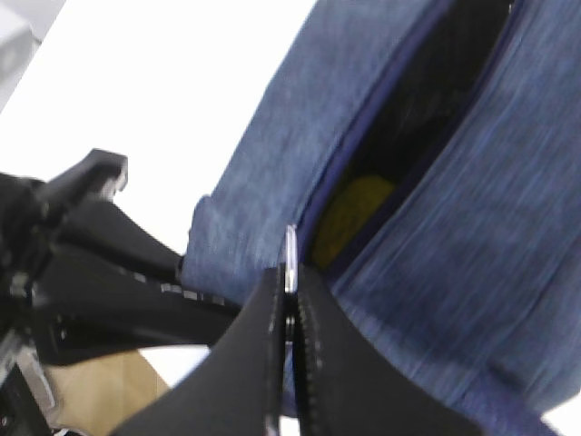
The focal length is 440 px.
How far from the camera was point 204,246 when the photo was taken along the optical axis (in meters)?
0.173

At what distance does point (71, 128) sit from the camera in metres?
0.591

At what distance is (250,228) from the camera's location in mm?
161

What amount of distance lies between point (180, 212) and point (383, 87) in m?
0.336

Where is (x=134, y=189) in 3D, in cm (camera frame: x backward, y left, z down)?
(-48.8, 17.2, -1.3)

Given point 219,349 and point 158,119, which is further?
point 158,119

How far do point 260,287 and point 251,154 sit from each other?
0.075m

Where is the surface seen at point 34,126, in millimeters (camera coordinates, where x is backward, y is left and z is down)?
(-638, 367, -106)

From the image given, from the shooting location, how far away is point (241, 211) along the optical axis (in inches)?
6.47

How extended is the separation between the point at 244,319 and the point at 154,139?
0.443 meters

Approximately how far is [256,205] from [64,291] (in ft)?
0.256

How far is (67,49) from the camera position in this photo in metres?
0.649

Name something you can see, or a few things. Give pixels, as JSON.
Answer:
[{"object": "yellow lemon", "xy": [354, 213]}]

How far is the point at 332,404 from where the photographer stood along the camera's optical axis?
0.062m

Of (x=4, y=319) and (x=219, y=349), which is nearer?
(x=219, y=349)

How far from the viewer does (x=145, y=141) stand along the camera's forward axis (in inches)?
19.91

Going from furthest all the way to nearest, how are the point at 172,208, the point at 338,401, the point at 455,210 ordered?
the point at 172,208
the point at 455,210
the point at 338,401

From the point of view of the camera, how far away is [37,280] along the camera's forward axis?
16.6cm
